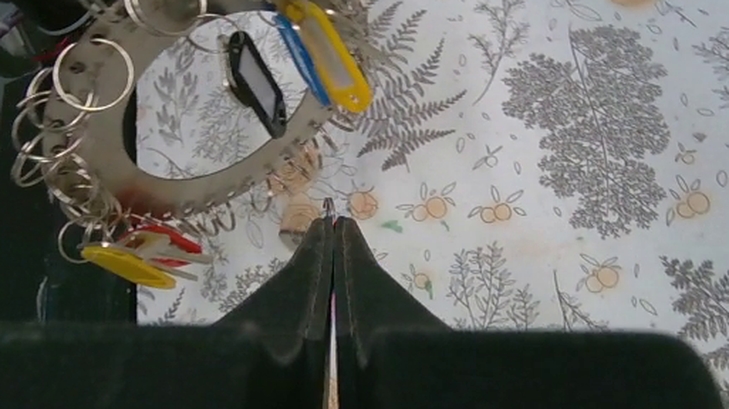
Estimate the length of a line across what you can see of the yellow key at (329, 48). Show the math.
Physical span ≈ 1.2 cm
Edge pixels: (312, 59), (342, 42)
Span in the image = √((342 − 312)² + (59 − 42)²) = 34 px
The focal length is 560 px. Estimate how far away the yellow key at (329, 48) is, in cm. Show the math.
Depth = focal length × physical span / span in the image = 560 × 1.2 / 34 = 19.8 cm
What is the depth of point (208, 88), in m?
0.41
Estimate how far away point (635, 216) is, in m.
0.29
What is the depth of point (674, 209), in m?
0.28
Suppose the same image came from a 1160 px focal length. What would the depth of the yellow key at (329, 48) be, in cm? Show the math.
Depth = focal length × physical span / span in the image = 1160 × 1.2 / 34 = 40.9 cm
